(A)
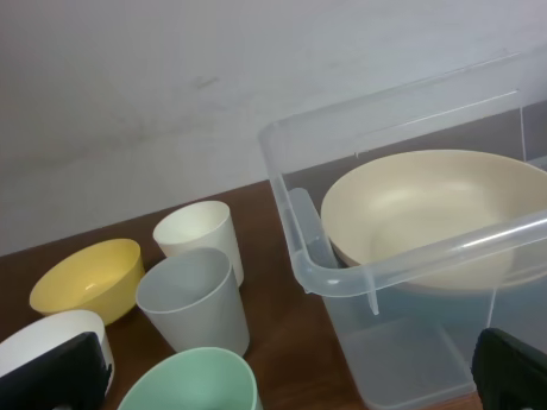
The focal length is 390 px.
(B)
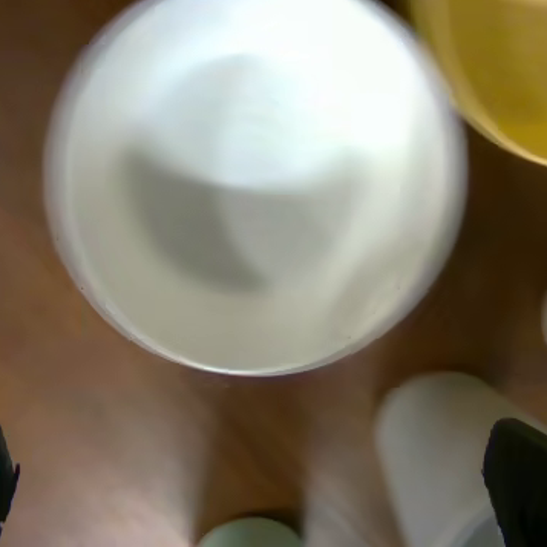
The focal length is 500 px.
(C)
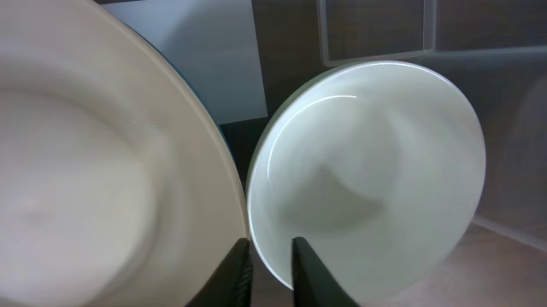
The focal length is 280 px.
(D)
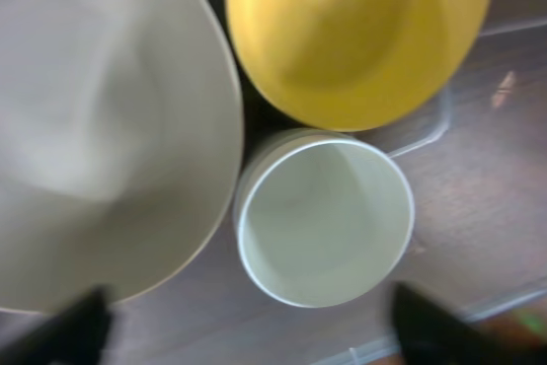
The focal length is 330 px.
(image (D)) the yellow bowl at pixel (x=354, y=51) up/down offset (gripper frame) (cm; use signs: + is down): -5.7
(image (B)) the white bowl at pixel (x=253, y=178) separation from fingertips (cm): 12.2
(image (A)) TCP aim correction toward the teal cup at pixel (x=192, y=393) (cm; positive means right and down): (-6.1, 12.7)
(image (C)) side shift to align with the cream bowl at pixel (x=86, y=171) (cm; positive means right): -9.2
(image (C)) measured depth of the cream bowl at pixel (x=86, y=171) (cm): 13.5
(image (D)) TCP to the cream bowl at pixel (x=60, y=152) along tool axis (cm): 11.1
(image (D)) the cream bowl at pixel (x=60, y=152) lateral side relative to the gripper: left
